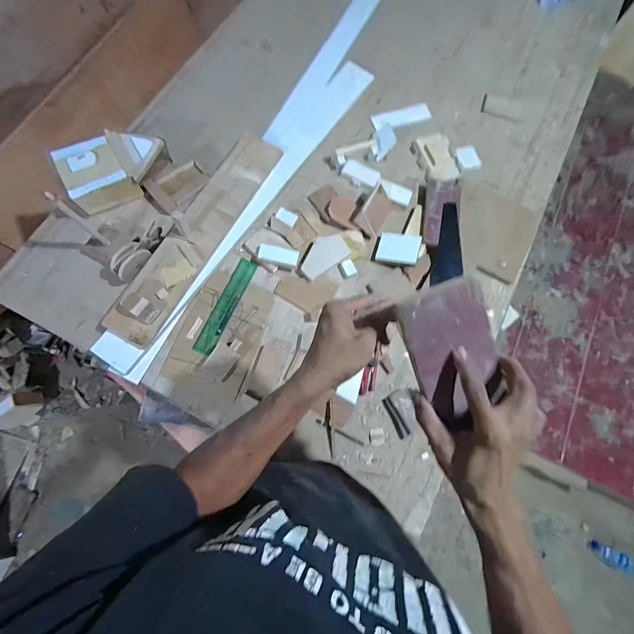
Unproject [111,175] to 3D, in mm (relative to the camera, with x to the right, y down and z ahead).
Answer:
(-467, -321, 724)

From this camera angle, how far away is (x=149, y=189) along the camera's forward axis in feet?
2.592

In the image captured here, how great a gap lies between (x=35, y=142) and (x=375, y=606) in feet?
4.972

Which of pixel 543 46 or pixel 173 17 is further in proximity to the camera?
pixel 173 17

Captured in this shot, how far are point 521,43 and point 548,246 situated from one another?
0.835 m

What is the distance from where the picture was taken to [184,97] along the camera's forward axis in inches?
34.15

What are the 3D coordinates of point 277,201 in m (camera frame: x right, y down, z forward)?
(-0.103, -0.299, 0.825)

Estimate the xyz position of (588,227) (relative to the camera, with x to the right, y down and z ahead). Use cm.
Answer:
(136.6, -45.3, 160.4)

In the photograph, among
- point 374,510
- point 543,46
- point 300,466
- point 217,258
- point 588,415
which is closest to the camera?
point 374,510

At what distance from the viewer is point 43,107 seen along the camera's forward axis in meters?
1.059

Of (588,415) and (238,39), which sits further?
(588,415)

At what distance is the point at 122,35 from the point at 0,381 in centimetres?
139.3

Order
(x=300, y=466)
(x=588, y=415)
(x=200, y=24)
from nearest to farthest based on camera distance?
(x=300, y=466) → (x=588, y=415) → (x=200, y=24)

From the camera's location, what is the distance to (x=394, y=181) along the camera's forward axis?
2.855 feet

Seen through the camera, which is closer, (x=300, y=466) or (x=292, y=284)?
(x=300, y=466)

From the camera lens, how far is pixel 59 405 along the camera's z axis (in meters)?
1.254

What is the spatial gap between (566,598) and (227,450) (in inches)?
67.47

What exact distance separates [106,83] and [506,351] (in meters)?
1.944

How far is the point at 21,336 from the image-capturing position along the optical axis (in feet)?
3.837

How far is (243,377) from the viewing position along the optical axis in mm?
720

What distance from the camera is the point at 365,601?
241 millimetres

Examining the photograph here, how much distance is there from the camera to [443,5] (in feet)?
3.402

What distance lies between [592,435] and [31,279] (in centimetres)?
195.7
